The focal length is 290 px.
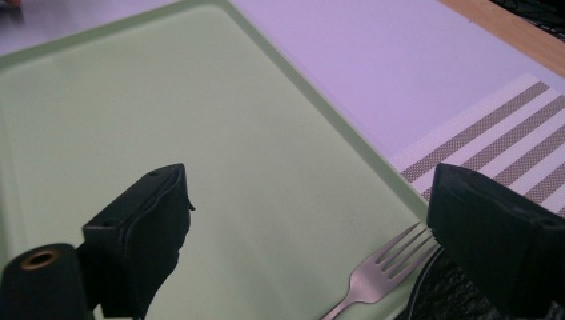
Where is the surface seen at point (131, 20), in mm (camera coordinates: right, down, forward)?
(-171, -158, 327)

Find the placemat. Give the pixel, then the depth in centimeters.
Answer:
[495, 148], 25.1 centimeters

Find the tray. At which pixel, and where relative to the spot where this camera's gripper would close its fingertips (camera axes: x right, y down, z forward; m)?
(135,108), offset (-0.144, -0.054, 0.154)

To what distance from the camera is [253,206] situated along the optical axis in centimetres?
21.9

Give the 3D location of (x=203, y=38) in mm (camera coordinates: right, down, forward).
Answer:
(-88, -136, 323)

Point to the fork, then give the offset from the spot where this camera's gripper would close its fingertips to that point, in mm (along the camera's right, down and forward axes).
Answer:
(379,271), offset (56, 68, 81)

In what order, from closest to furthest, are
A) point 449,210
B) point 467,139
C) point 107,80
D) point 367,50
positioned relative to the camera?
point 449,210 → point 467,139 → point 107,80 → point 367,50

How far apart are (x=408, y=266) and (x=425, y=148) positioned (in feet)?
0.35

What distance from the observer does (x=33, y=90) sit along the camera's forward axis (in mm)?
277

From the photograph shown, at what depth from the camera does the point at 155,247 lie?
0.233 feet

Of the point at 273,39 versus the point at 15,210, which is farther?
the point at 273,39

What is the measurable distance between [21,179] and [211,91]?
16.8 cm

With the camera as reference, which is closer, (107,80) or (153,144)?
(153,144)

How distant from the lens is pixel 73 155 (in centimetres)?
23.9

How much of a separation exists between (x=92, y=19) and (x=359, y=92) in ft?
1.06

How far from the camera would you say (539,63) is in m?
0.32

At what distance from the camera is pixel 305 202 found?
222 millimetres

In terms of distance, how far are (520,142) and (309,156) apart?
189 mm

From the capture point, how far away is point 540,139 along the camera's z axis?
25.6cm

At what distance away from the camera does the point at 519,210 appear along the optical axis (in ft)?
0.21
